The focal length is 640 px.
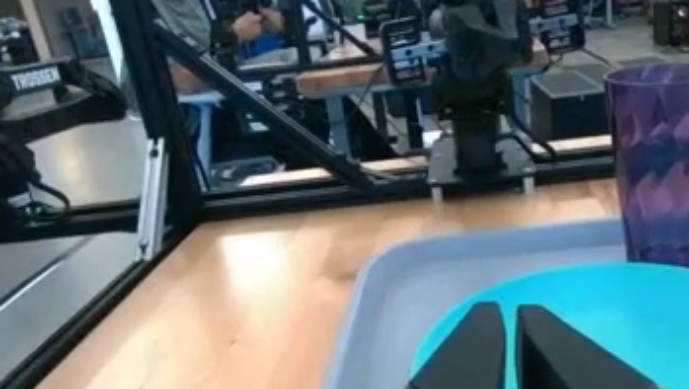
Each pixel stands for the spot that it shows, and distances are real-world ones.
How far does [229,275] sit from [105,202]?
32.0 cm

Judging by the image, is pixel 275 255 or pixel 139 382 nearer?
pixel 139 382

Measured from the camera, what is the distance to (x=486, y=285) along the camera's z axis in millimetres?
525

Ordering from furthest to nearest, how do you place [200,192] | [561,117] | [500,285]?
[561,117], [200,192], [500,285]

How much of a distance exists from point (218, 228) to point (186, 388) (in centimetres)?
34.7

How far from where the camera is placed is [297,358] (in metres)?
0.47

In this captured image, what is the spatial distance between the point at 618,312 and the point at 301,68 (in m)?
1.77

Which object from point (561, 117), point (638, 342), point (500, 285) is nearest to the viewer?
point (638, 342)

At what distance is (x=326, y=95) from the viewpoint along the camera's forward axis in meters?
1.95

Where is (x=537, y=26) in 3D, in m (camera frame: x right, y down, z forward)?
(0.182, -0.158, 0.591)

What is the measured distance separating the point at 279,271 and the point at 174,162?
0.24 metres

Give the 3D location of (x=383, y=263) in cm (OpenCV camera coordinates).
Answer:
(3.6, 6.1, 56.9)

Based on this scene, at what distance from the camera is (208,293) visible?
61.3cm

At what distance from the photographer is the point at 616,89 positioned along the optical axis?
460mm

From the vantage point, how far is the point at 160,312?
0.59 m

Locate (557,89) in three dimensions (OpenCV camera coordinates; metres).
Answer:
(0.827, -0.408, 2.423)

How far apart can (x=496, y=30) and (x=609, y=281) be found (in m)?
0.23

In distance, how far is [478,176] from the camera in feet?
2.42

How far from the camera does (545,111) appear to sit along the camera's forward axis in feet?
7.79

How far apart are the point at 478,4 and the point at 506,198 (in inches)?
9.31

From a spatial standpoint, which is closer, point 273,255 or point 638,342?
point 638,342

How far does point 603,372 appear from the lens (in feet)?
0.24

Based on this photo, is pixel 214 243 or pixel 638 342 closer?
pixel 638 342
